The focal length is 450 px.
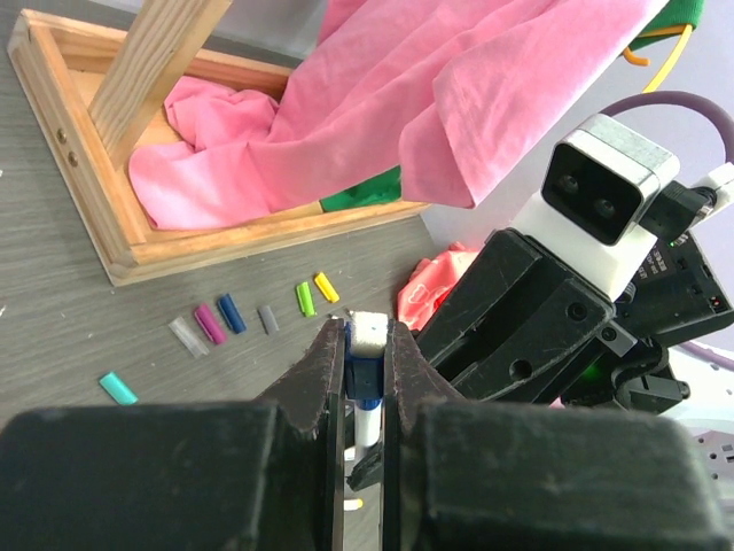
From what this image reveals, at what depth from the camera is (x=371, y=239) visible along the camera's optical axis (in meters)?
0.699

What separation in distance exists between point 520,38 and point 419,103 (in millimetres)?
105

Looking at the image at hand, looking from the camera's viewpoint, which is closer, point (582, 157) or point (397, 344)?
point (397, 344)

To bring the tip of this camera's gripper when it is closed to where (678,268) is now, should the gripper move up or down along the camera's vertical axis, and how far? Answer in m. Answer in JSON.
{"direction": "up", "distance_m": 0.022}

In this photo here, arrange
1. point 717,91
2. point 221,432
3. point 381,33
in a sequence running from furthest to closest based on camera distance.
point 717,91 → point 381,33 → point 221,432

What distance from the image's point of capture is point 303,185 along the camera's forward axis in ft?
1.577

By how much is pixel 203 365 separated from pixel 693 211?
38.3 cm

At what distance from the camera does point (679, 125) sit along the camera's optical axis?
2.121 feet

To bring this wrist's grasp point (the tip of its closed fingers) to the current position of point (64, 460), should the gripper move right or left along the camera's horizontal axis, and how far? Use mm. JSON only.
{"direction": "left", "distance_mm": 19}

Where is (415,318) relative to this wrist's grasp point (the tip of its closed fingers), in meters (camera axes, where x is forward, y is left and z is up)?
(0.518, -0.074, -0.044)

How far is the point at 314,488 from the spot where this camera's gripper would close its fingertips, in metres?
0.097

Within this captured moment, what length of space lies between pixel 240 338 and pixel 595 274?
350 mm

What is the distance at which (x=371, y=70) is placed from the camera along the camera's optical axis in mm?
462

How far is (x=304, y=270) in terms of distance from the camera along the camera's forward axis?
0.563 metres

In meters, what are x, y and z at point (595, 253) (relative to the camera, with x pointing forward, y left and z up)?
(0.199, -0.102, 0.011)

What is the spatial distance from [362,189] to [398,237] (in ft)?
0.447

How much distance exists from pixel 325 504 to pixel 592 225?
179 mm

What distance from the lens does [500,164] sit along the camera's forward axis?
310 millimetres

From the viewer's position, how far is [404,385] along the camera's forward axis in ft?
0.292

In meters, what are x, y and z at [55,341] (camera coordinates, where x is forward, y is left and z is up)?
(0.334, 0.234, -0.048)

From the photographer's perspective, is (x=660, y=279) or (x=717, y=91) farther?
(x=717, y=91)

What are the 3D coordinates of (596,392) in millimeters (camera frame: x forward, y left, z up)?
(284, -146, -73)

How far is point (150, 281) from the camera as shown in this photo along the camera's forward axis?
0.408 m

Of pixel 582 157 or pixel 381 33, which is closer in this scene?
pixel 582 157

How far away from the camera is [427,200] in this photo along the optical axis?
36.9 cm

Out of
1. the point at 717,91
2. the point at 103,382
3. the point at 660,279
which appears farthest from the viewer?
the point at 717,91

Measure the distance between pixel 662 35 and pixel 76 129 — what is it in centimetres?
53.1
